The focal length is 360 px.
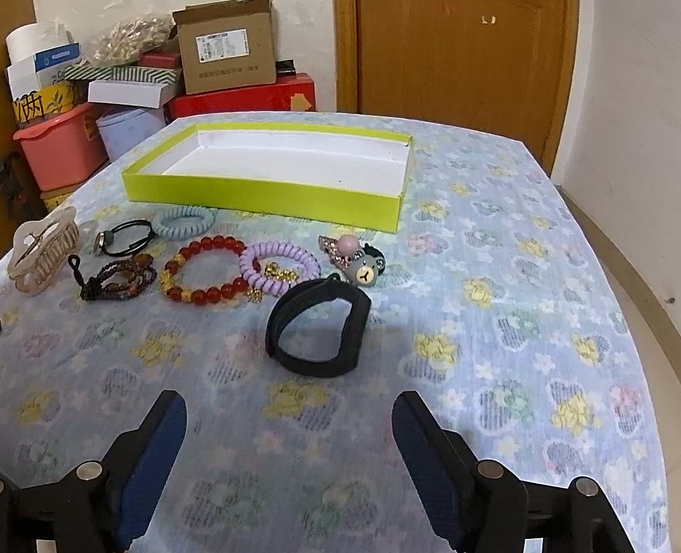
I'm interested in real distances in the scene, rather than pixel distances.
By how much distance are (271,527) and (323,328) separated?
117mm

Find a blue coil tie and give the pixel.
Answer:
[185,221]

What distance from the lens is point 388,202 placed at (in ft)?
0.886

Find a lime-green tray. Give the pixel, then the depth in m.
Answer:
[266,191], 0.290 m

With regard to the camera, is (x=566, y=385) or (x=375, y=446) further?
(x=566, y=385)

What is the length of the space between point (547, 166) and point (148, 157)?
1.476 meters

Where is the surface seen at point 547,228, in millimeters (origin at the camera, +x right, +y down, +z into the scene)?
(205, -50, 313)

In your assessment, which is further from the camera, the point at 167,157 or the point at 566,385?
the point at 167,157

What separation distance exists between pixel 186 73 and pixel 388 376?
0.940 m

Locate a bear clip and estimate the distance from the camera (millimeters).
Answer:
(363, 264), 231 millimeters

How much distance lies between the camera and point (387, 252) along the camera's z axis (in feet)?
0.880

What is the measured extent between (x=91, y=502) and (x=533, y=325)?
248 mm

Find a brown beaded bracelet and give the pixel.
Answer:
(119, 278)

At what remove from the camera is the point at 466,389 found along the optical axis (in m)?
0.182

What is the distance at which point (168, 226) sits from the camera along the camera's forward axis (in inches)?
11.50

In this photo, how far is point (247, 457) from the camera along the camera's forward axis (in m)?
0.148

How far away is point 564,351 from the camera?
0.201 m

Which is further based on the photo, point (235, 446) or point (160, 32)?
point (160, 32)

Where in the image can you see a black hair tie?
(125,237)

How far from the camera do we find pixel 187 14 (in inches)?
26.21

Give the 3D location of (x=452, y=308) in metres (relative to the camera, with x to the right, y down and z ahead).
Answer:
(0.073, 0.020, 0.227)

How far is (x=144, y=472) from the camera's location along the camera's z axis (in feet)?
0.220

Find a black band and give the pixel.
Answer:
(319, 329)
